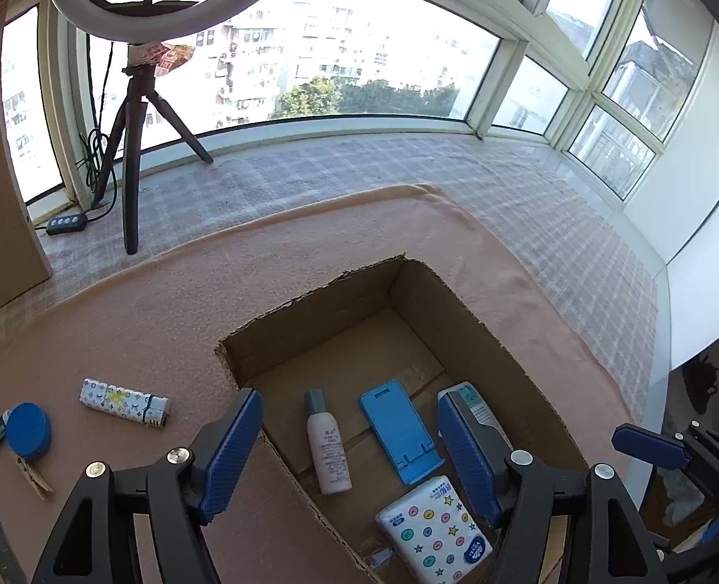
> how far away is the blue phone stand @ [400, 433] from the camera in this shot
around 212 millimetres
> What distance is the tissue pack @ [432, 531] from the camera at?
around 148 millimetres
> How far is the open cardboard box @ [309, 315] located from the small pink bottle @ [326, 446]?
around 91 millimetres
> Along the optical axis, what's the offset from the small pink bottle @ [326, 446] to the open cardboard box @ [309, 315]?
around 38 millimetres
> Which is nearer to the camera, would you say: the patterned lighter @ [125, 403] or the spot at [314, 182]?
the patterned lighter @ [125, 403]
